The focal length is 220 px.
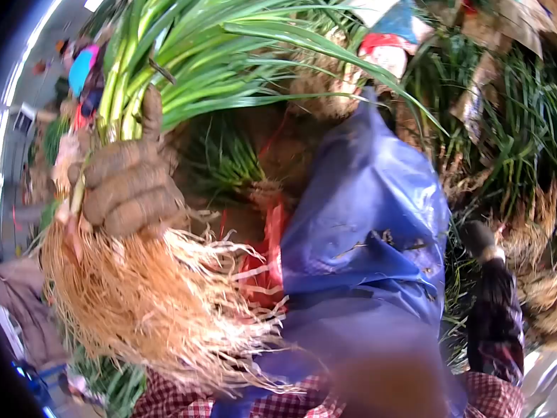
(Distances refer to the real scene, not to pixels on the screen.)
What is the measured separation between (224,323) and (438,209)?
37.2cm

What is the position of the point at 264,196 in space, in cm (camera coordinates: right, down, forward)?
(-4.6, -4.1, 70.4)

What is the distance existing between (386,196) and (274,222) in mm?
181

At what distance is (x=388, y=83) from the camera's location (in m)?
0.20

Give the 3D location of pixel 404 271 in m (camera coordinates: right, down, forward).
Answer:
(0.191, 0.098, 0.285)

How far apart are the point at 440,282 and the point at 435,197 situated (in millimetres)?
157

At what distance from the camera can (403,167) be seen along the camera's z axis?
0.26 metres

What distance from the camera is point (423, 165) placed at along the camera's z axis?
0.28m

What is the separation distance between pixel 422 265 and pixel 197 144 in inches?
33.67

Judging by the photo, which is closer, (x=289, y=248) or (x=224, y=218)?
(x=289, y=248)

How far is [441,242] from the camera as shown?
1.067 ft

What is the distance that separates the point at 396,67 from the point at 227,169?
2.128 feet

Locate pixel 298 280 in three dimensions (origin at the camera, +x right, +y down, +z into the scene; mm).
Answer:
(30, 116, 340)

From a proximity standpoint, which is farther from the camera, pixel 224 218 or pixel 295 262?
pixel 224 218

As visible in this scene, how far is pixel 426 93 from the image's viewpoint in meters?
0.41

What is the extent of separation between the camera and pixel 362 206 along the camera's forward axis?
0.920 feet

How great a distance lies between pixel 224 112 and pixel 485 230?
3.035 ft

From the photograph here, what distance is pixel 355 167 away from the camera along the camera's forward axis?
25.1 cm

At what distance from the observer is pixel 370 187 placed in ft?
0.86

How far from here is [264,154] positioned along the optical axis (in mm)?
806
